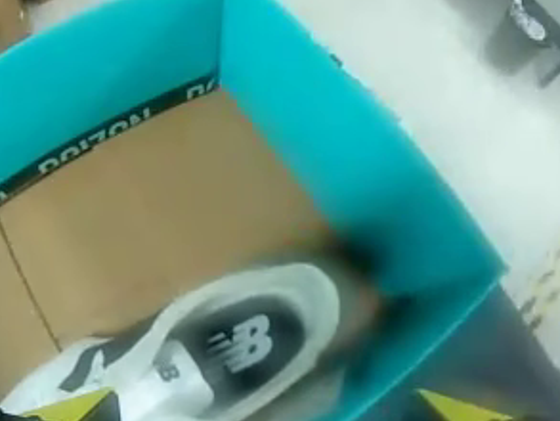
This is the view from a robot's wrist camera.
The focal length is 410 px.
1. How far back from the lens is the teal shoebox at (302, 94)? Report lengths in centimetres.
28.5
2. Need depth of the spot at (457, 203) from the camera. Report lengths in centimetres.
21.6
3. how far is the teal shoebox at (302, 94) from the spot at (117, 108) in real life
Report lengths in centimetres.
16.2
4. Estimate how far from the lens the spot at (549, 263) is. Report lengths in centimetres.
135.1
5. how much deeper in the frame is the spot at (387, 29) than the spot at (64, 272)
Report lengths in centimetres.
133.6
6. What's the distance between the spot at (457, 203) and the spot at (119, 117)? Report lengths in centimetres.
28.5
7. How far away does the spot at (117, 108) sit from the point where this was shot? Report lengths in centimetres.
32.4
